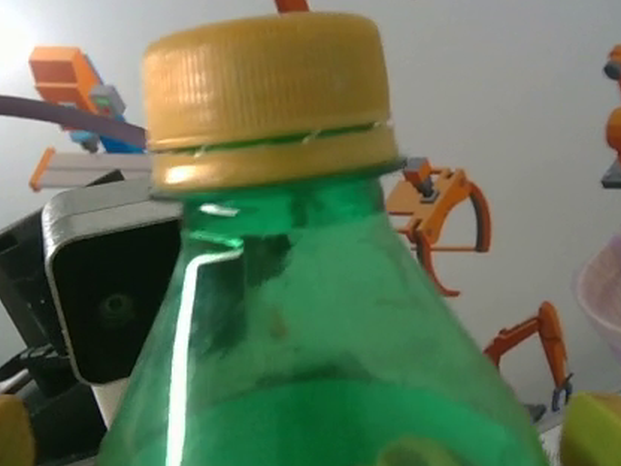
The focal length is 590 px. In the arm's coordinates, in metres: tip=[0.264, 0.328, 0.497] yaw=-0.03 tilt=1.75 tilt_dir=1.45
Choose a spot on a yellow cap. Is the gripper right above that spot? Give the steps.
Yellow cap: at (266, 99)
Where the gripper would land: (296, 423)
Gap right in the image ≈ 0.018 m (as if seen from straight overhead; perspective puts the point's pixel left of the landing spot)
Gap up in the image ≈ 0.001 m
Image right, in the arm's axes = (cos(yaw), sin(yaw)) = (cos(-0.03), sin(-0.03)) = (1.000, -0.030)
Image up, in the arm's axes = (-sin(yaw), cos(yaw)) = (0.030, 1.000)
Move = gap right × image right + gap up × image up = 0.018 × (1.000, -0.030) + 0.001 × (0.030, 1.000) = (0.018, 0.000) m
New position = tip + move = (0.264, 0.328) + (0.018, 0.000) = (0.282, 0.328) m
Distance to move = √(0.018² + 0.000²) = 0.018 m
Lined up (within 0.02 m)? 0.018 < 0.02, so yes
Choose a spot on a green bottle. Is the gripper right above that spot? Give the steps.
Green bottle: at (315, 418)
Where the gripper would land: (296, 423)
Gap right in the image ≈ 0.006 m
Gap up in the image ≈ -0.015 m
Image right, in the arm's axes = (cos(yaw), sin(yaw)) = (cos(-0.03), sin(-0.03)) = (1.000, -0.030)
Image up, in the arm's axes = (-sin(yaw), cos(yaw)) = (0.030, 1.000)
Move = gap right × image right + gap up × image up = 0.006 × (1.000, -0.030) + (-0.015) × (0.030, 1.000) = (0.006, -0.015) m
New position = tip + move = (0.264, 0.328) + (0.006, -0.015) = (0.270, 0.313) m
Distance to move = √(0.006² + (-0.015)²) = 0.016 m
Lined up (within 0.02 m)? 0.016 < 0.02, so yes
